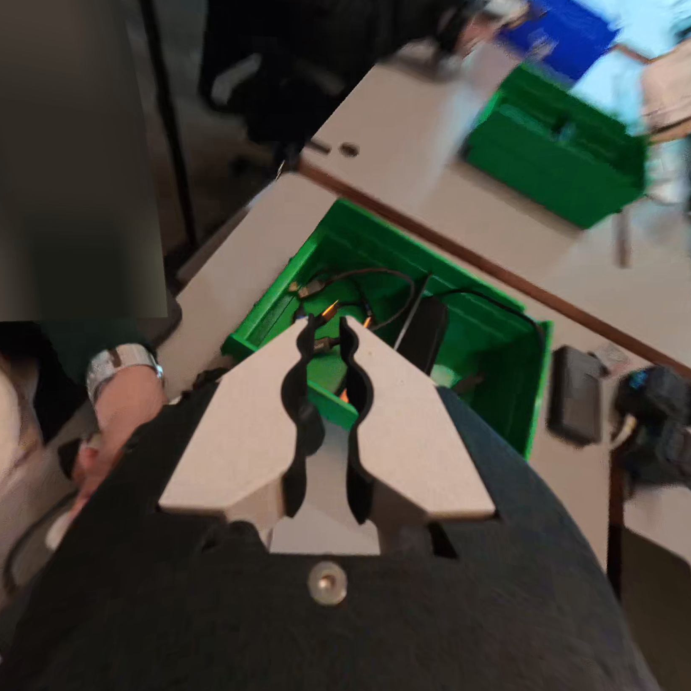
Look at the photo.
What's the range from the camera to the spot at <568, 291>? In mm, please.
The spot at <568, 291> sits about 570 mm away.

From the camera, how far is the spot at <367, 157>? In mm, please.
Around 578 mm.

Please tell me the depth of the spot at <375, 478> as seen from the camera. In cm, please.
Maybe 7.0 cm.

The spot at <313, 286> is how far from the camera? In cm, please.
Close to 42.6 cm.

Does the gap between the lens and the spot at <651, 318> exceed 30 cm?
yep

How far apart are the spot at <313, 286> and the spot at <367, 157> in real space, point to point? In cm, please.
Around 29.7 cm.

